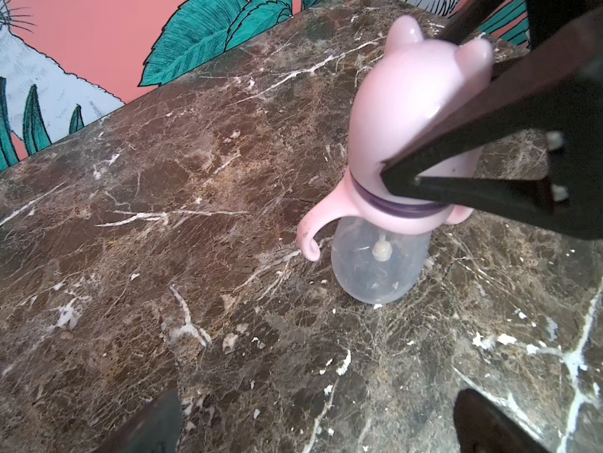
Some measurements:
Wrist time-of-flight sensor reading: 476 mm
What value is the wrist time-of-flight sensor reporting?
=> 476 mm
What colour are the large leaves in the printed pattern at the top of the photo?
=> The printed leaves are teal green.
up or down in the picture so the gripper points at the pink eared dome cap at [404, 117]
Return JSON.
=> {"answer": "up"}
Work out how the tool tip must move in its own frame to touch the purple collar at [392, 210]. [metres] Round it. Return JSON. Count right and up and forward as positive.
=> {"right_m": 0.04, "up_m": 0.04, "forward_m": 0.07}
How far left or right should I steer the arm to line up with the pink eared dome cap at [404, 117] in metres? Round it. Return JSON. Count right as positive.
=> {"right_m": 0.04}
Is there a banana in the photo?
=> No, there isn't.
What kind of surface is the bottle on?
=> A brown marble-patterned surface
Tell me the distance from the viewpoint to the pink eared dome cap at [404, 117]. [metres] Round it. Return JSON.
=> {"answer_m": 0.11}
